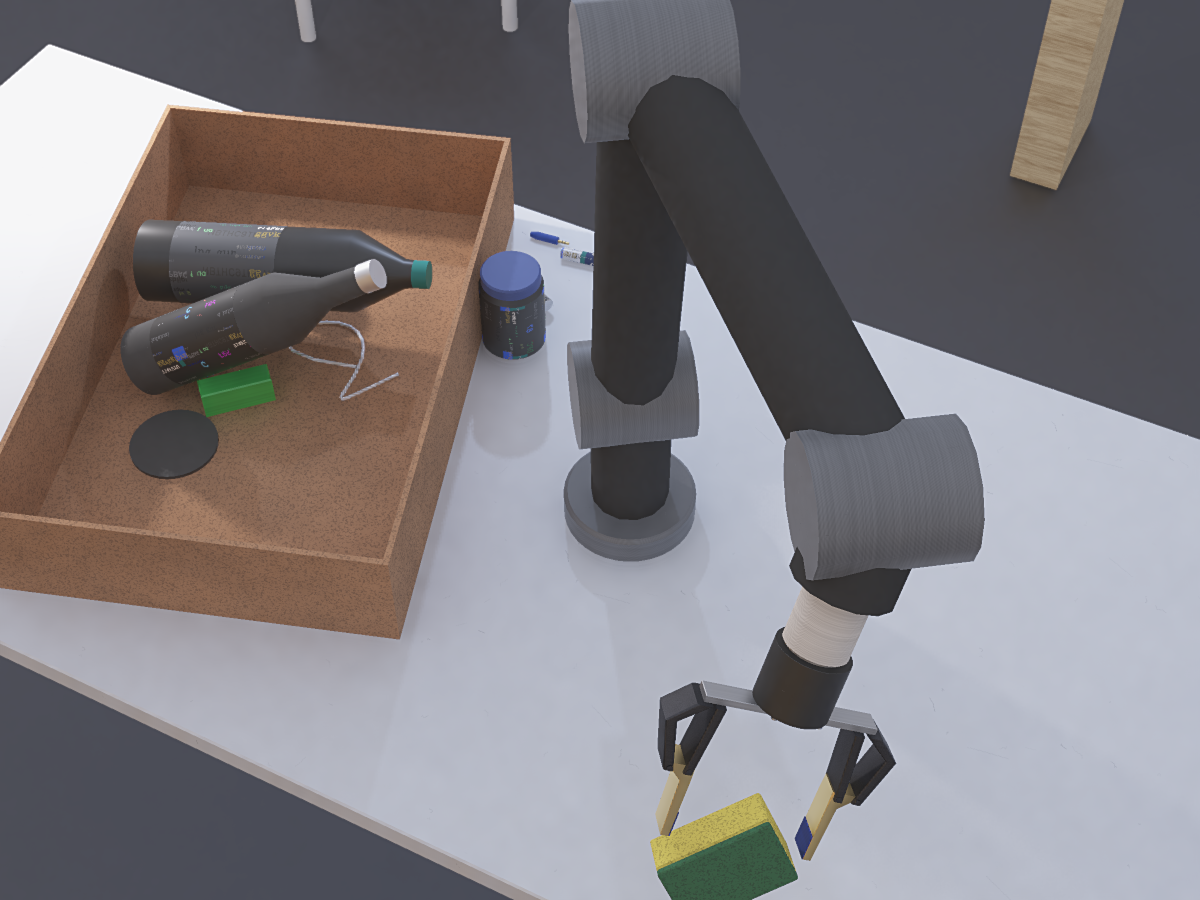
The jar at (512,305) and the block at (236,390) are 0.30 m apart.
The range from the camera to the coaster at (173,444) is 1.79 m.
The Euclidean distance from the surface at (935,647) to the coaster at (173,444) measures 0.80 m.
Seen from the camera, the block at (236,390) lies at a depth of 1.80 m.
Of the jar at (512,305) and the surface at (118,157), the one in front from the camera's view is the jar at (512,305).
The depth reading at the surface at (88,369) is 1.82 m.
